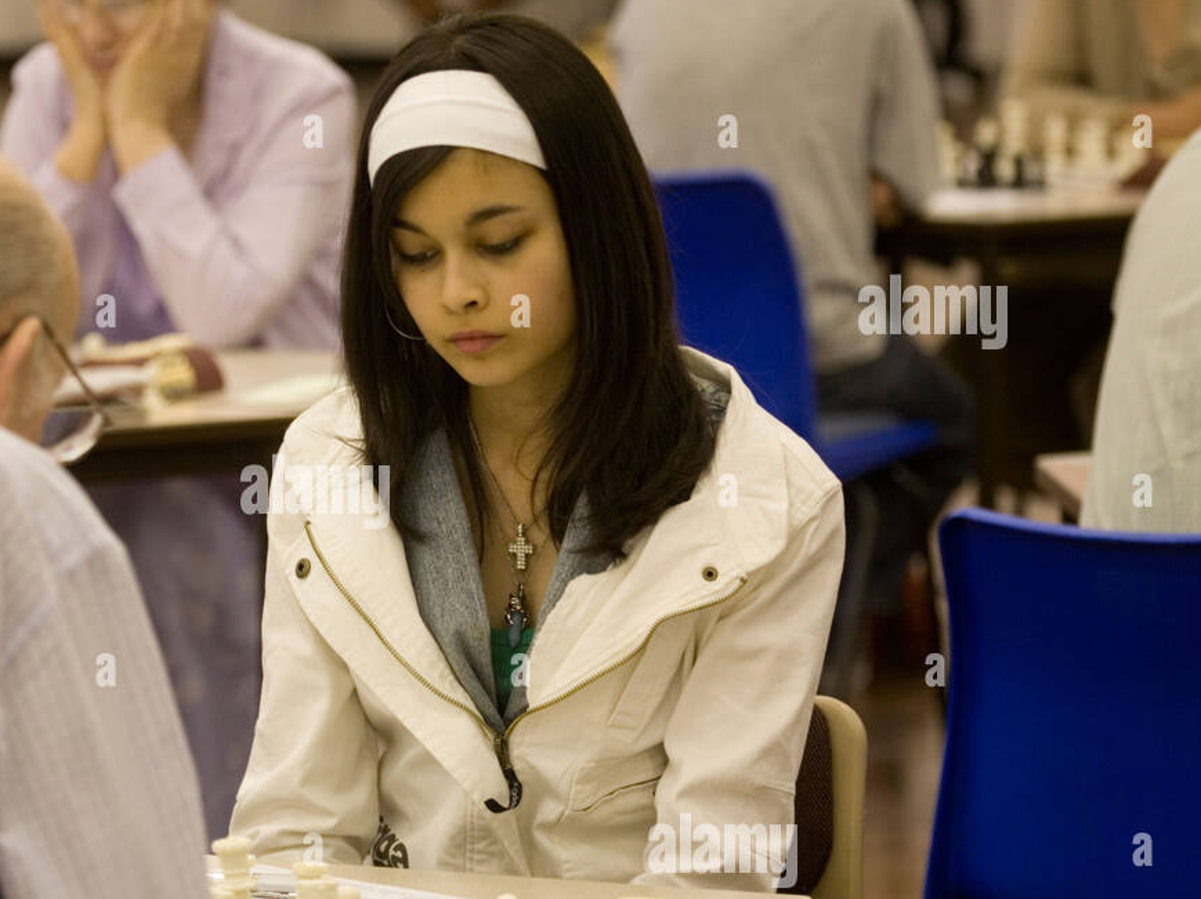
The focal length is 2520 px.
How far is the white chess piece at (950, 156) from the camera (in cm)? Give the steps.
Edge pixels: (949, 124), (952, 184)
True size ≈ 15.2 cm
Size in pixels = √((952 - 949)² + (184 - 124)²) = 60 px
Depth = focal length × true size / size in pixels = 2520 × 15.2 / 60 = 638.4 cm
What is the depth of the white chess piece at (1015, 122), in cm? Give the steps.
Edge pixels: (1015, 98), (1015, 152)
True size ≈ 13.5 cm
Size in pixels = 152 - 98 = 54 px
Depth = focal length × true size / size in pixels = 2520 × 13.5 / 54 = 630.0 cm
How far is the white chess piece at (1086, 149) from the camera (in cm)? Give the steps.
Edge pixels: (1093, 119), (1086, 179)
True size ≈ 14.9 cm
Size in pixels = √((1093 - 1086)² + (179 - 119)²) = 60 px
Depth = focal length × true size / size in pixels = 2520 × 14.9 / 60 = 625.8 cm
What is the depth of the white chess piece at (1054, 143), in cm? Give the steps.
Edge pixels: (1057, 111), (1050, 184)
True size ≈ 18.2 cm
Size in pixels = √((1057 - 1050)² + (184 - 111)²) = 73 px
Depth = focal length × true size / size in pixels = 2520 × 18.2 / 73 = 628.3 cm
